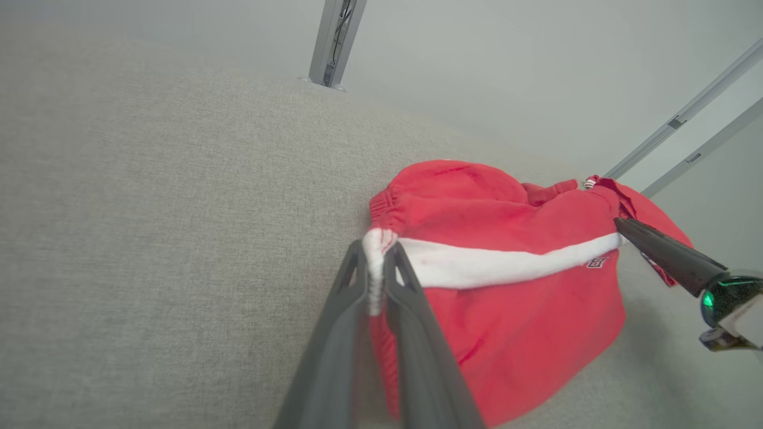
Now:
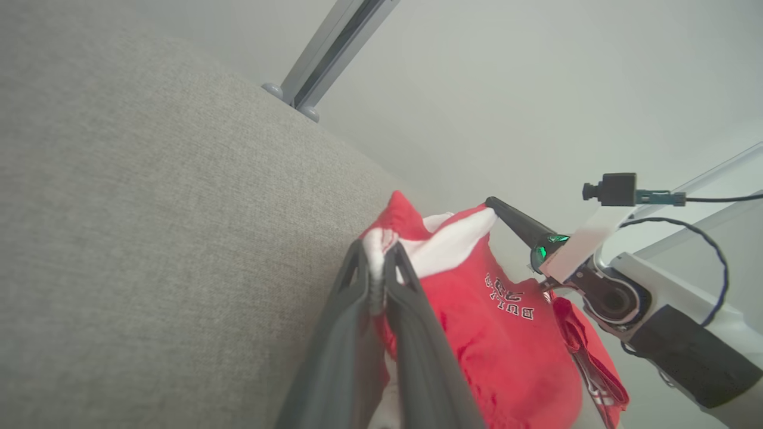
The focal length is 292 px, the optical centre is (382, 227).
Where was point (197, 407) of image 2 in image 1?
[275, 215]
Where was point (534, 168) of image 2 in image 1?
[575, 66]
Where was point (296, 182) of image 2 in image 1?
[316, 121]
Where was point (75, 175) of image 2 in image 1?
[199, 133]
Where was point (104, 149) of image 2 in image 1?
[207, 121]
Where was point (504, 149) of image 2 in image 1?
[533, 57]
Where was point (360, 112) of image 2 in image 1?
[380, 72]
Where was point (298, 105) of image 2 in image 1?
[328, 84]
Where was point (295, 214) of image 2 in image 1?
[317, 138]
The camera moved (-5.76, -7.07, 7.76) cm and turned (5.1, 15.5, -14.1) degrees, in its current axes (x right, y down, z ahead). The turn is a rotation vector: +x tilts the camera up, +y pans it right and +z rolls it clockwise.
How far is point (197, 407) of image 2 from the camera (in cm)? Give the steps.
Match in image 1: (275, 215)
Lens distortion: small
Corrected for the turn = (275, 215) rotated by (-5.1, -15.5, 14.1) degrees = (178, 201)
Shift in y = 201 − 407 = -206 px
Pixels from centre = 201 − 227 = -26 px
Depth = (focal length × move down − pixels from centre × move ahead) / shift = (292 × (-7.07) − (-26) × 7.76) / (-206) = (-2064.44 − (-201.76)) / (-206) = -1862.68 / (-206) = 9.0 cm
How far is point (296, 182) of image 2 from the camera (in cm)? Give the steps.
Match in image 1: (316, 121)
Lens distortion: small
Corrected for the turn = (316, 121) rotated by (-5.1, -15.5, 14.1) degrees = (258, 118)
Shift in y = 118 − 182 = -64 px
Pixels from centre = 118 − 227 = -109 px
Depth = (focal length × move down − pixels from centre × move ahead) / shift = (292 × (-7.07) − (-109) × 7.76) / (-64) = (-2064.44 − (-845.84)) / (-64) = -1218.6 / (-64) = 19.0 cm
